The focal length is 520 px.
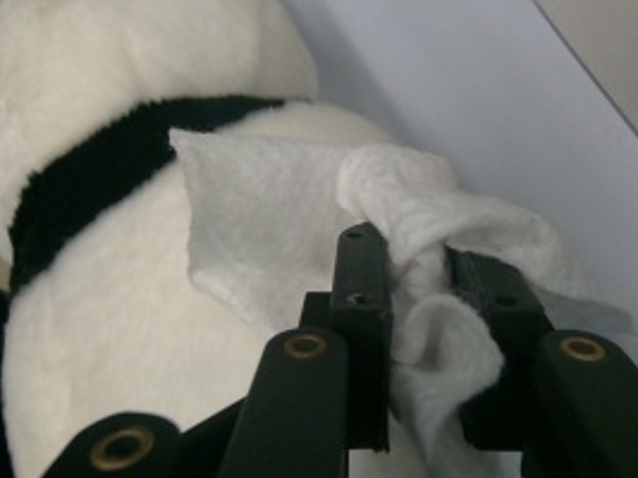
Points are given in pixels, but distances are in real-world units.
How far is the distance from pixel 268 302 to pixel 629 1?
0.511 feet

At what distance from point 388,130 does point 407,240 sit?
0.16 metres

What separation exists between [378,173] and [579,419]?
2.66 inches

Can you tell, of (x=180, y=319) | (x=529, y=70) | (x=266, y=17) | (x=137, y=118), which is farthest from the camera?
(x=529, y=70)

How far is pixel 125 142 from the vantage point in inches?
5.87

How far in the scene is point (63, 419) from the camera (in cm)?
13.3

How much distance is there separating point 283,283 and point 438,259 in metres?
0.03

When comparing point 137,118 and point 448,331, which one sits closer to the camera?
point 448,331

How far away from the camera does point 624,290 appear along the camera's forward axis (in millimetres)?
202

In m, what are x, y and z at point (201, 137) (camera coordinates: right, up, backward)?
(-0.025, 0.022, -0.114)

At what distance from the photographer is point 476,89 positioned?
236 mm

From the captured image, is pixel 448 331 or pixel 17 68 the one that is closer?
pixel 448 331

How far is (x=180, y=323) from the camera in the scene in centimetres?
10.8

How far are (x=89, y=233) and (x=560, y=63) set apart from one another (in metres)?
0.21

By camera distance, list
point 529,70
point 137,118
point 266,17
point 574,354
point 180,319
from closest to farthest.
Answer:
point 574,354, point 180,319, point 137,118, point 266,17, point 529,70

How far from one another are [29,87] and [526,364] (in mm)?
158

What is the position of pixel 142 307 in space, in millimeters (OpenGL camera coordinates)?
(-43, -17, -132)

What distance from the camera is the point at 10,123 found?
0.530ft

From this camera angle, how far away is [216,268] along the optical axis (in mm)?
107

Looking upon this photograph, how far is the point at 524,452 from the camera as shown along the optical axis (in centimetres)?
7.4

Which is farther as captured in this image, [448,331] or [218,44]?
[218,44]

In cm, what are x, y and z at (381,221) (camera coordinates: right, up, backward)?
(1.3, 0.4, -10.5)

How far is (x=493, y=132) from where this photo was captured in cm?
23.0
